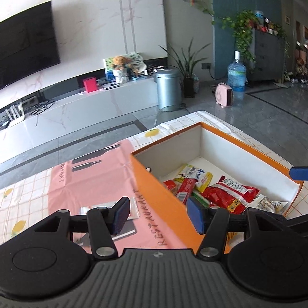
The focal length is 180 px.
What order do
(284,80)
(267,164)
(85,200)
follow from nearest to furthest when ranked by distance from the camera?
1. (267,164)
2. (85,200)
3. (284,80)

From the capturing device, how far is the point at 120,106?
1.713 meters

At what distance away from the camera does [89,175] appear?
482mm

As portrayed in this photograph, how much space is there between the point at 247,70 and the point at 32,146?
2938 mm

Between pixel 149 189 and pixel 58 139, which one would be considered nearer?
pixel 149 189

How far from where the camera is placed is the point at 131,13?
1421mm

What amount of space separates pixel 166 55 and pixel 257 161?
192.5 centimetres

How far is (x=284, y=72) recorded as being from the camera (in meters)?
2.598

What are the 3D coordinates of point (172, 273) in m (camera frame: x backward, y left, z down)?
(-0.048, -0.006, 0.039)

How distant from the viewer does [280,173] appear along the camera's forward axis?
0.944 feet

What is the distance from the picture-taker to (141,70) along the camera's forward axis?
68.64 inches

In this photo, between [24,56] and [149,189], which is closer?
[149,189]

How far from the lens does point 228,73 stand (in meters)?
2.102

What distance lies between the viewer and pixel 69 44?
1.348m

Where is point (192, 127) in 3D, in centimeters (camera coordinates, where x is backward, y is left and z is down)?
(-42.3, -9.2, -6.4)

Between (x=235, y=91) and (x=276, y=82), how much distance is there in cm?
143.7

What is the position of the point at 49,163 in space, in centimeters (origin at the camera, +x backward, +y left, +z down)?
(-125.5, 84.5, 7.4)

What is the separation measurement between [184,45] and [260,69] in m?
1.348

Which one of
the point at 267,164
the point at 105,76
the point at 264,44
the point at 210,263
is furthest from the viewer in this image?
the point at 264,44

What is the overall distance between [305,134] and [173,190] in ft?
5.585

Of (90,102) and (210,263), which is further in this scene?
(90,102)

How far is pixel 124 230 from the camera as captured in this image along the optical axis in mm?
336

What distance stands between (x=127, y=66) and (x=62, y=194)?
1.631m
